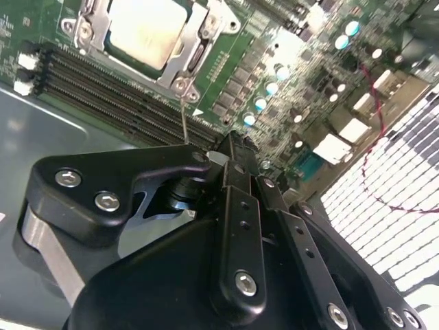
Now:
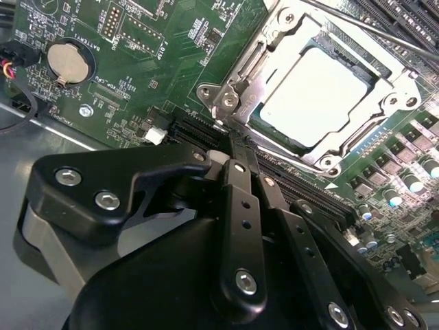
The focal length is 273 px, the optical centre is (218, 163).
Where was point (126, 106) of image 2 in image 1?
[10, 43]
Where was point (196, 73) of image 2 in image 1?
[57, 9]
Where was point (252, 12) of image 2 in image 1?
out of view
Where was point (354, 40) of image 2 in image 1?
out of view
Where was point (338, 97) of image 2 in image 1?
[167, 22]
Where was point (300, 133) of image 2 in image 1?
[147, 56]
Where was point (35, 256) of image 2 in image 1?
on the gripper
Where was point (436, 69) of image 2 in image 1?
out of view
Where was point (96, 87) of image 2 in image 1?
out of view
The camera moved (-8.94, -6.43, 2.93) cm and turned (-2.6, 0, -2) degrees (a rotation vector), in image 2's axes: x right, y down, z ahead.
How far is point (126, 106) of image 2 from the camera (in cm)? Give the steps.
In image 1: (10, 43)
Lens distortion: small
Corrected for the turn = (10, 43) rotated by (2.6, 0, 2) degrees = (10, 20)
Shift in x = 10 - 126 = -116 px
Pixels from centre = 10 - 218 = -208 px
Depth = (focal length * move right - pixels from centre * move ahead) / shift = (273 * (-8.94) - (-208) * 2.93) / (-116) = (-2440.62 - (-609.44)) / (-116) = -1831.18 / (-116) = 15.8 cm
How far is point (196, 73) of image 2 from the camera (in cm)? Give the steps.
In image 1: (57, 9)
Lens distortion: small
Corrected for the turn = (57, 9) rotated by (2.6, 0, 2) degrees = (58, -14)
Shift in x = 58 - 196 = -138 px
Pixels from centre = 58 - 218 = -160 px
Depth = (focal length * move right - pixels from centre * move ahead) / shift = (273 * (-8.94) - (-160) * 2.93) / (-138) = (-2440.62 - (-468.8)) / (-138) = -1971.82 / (-138) = 14.3 cm
